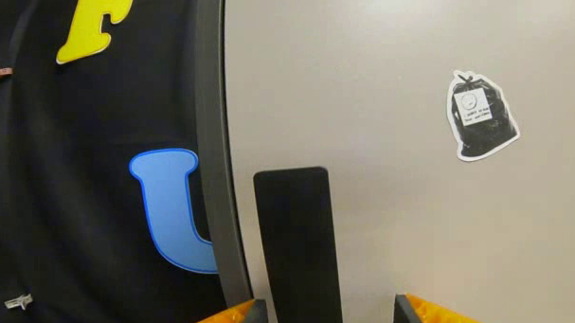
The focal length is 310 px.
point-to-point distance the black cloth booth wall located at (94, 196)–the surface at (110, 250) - 14.6 centimeters
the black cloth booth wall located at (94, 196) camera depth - 62.1 centimeters
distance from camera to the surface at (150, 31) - 63.3 centimeters
